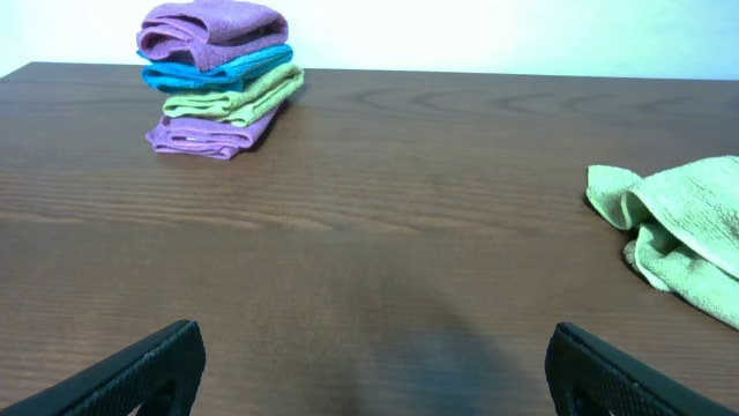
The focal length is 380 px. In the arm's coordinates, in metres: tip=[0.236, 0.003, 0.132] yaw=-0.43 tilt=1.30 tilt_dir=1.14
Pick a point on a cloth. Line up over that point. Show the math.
Cloth: pixel (201, 32)
Going straight down, the gripper lands: below the image
Gap right in the image ≈ -0.168 m
Gap up in the image ≈ 0.335 m
Image right, in the arm's axes = (cos(yaw), sin(yaw)) = (cos(-0.43), sin(-0.43)) = (0.909, -0.417)
Image up, in the arm's axes = (-sin(yaw), cos(yaw)) = (0.417, 0.909)
Move = gap right * image right + gap up * image up = -0.168 * (0.909, -0.417) + 0.335 * (0.417, 0.909) = (-0.013, 0.375) m
New position = tip + move = (0.236, 0.003) + (-0.013, 0.375) = (0.223, 0.378) m
Distance to move = sqrt((-0.013)^2 + 0.375^2) = 0.375 m
Lined up to begin with (within 0.02 m)? 0.375 >= 0.02, so no
